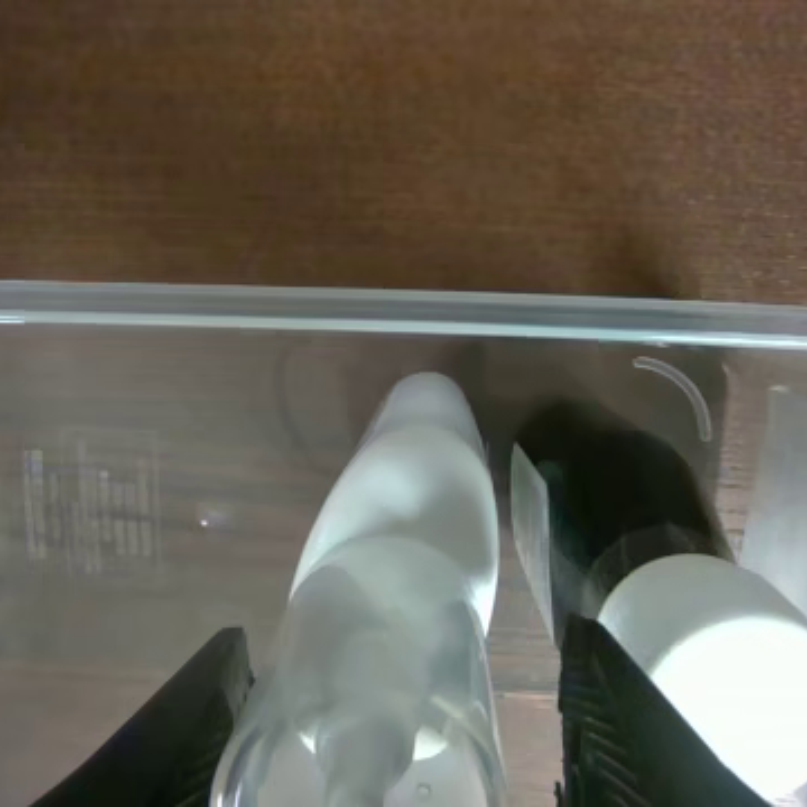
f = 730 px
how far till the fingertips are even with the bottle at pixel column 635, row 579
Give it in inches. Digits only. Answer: 0.8
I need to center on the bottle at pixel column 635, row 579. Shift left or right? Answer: right
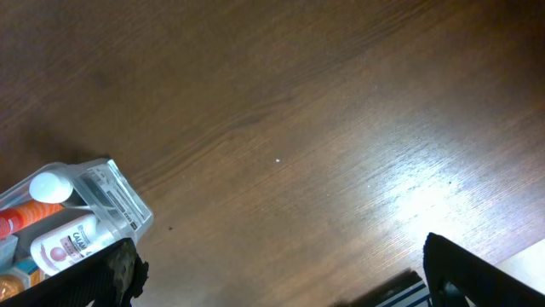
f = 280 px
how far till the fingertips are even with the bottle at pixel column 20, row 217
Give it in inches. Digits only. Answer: 6.8
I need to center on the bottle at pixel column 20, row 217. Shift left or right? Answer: left
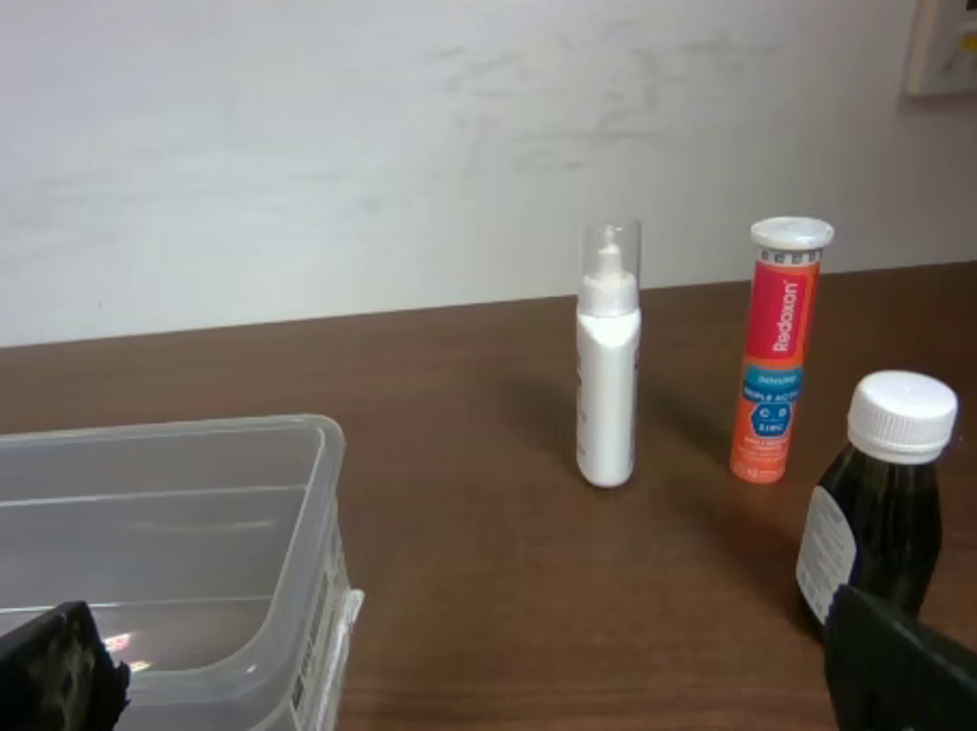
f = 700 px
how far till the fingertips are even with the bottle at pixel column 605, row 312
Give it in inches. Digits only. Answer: 9.9
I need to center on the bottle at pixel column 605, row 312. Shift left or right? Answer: right
